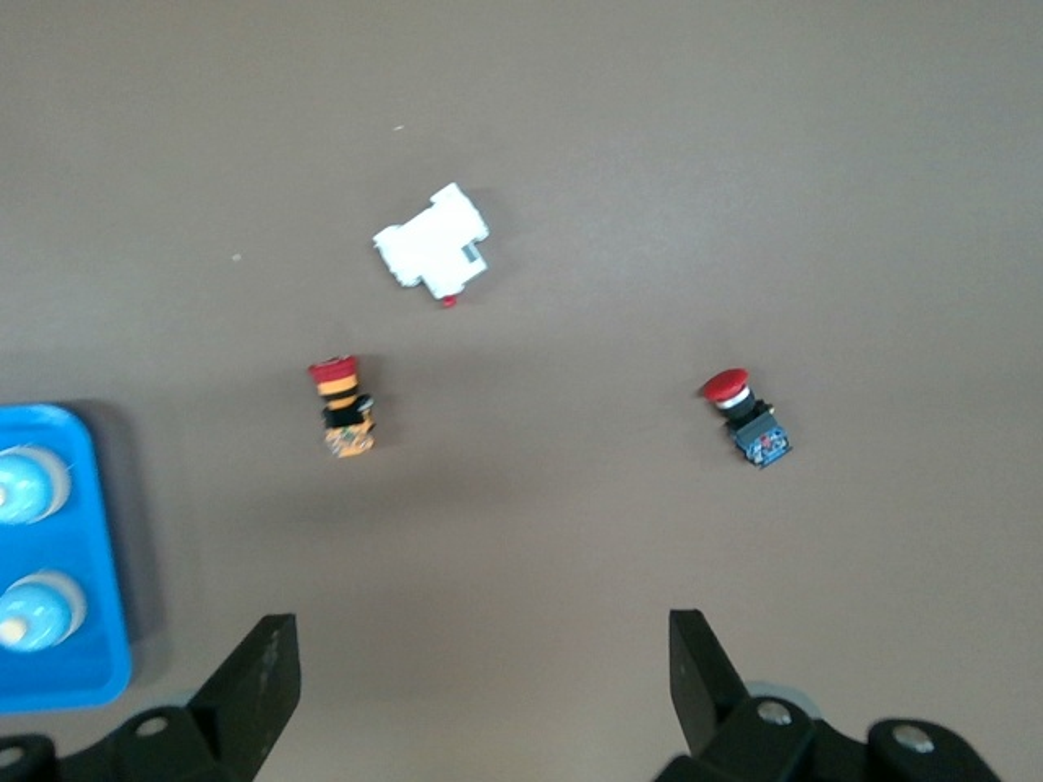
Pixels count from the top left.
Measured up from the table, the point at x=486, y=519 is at 0 cm.
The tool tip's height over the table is 37 cm.
